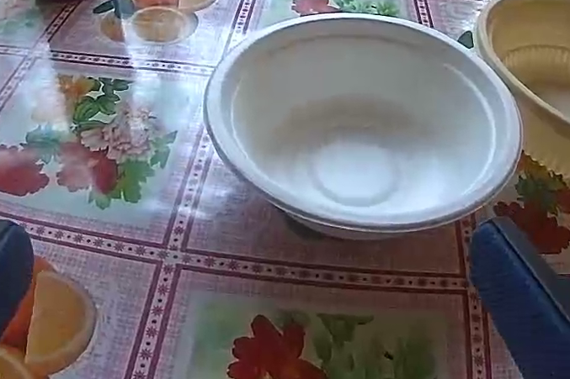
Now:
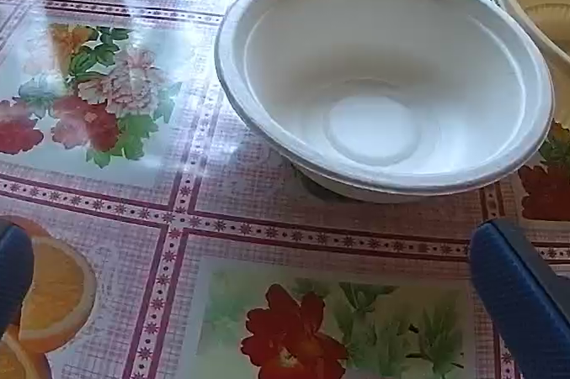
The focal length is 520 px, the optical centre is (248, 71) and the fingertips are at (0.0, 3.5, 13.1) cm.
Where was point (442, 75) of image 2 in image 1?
[420, 119]
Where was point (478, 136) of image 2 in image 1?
[453, 176]
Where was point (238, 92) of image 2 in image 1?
[224, 141]
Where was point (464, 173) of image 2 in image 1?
[438, 210]
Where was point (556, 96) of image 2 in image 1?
[524, 138]
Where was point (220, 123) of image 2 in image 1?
[212, 168]
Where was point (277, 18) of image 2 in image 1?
[264, 69]
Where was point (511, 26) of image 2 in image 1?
[485, 72]
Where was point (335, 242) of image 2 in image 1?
[316, 277]
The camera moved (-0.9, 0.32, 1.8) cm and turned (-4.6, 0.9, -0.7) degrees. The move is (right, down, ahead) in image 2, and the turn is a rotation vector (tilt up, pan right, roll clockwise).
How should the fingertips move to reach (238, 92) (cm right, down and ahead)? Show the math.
Same point in image 1: (224, 141)
Lens distortion: small
Without the rotation = (224, 141) rotated by (4.6, -0.9, 0.7) degrees = (215, 99)
Shift in x = 215 − 238 = -23 px
Pixels from centre = 215 − 248 = -33 px
Depth = (focal length × move right − pixels from centre × move ahead) / shift = (520 × (-0.9) − (-33) × 1.8) / (-23) = (-468 − (-59.4)) / (-23) = -408.6 / (-23) = 17.8 cm
Right of the camera = (x − centre x) × depth / focal length = (238 − 248) × 17.8 / 520 = -0.3 cm
Down from the camera = (y − centre y) × depth / focal length = (92 − 71) × 17.8 / 520 = 0.7 cm
From the fingertips = (right, down, depth) − fingertips = (-0.3, 0.7, 17.8) − (0.0, 3.5, 13.1) = (-0.3, -2.8, 4.7) cm
Would the fingertips close on that exact spot? no
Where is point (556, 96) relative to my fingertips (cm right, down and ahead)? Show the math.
Same point in image 1: (524, 138)
Lens distortion: too large to triangulate
Estimated depth ≈ 20.2 cm
Right of the camera ≈ 13.7 cm
Down from the camera ≈ 1.1 cm
From the fingertips = (right, down, depth) − fingertips = (13.7, 1.1, 20.2) − (0.0, 3.5, 13.1) = (13.7, -2.4, 7.1) cm
Would the fingertips close on that exact spot? no
